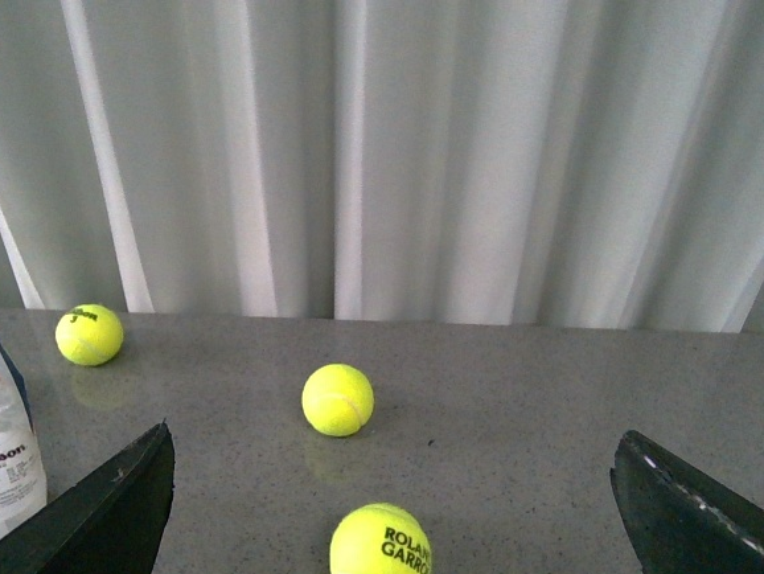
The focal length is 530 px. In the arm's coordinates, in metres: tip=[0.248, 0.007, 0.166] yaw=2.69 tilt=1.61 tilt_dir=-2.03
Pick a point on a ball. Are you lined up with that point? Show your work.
Ball: at (381, 554)
Going straight down, the gripper lands: below the image
Offset right in the image ≈ 0.010 m
Offset up in the image ≈ 0.142 m
Image right, in the arm's axes = (cos(yaw), sin(yaw)) = (cos(2.69), sin(2.69)) = (-0.900, 0.436)
Image up, in the arm's axes = (-sin(yaw), cos(yaw)) = (-0.436, -0.900)
Move = offset right × image right + offset up × image up = 0.010 × (-0.900, 0.436) + 0.142 × (-0.436, -0.900) = (-0.071, -0.123) m
Goal = tip + move = (0.248, 0.007) + (-0.071, -0.123) = (0.177, -0.116) m
Length of the move = √((-0.071)² + (-0.123)²) = 0.142 m
Lined up (within 0.02 m)? 0.142 ≥ 0.02, so no
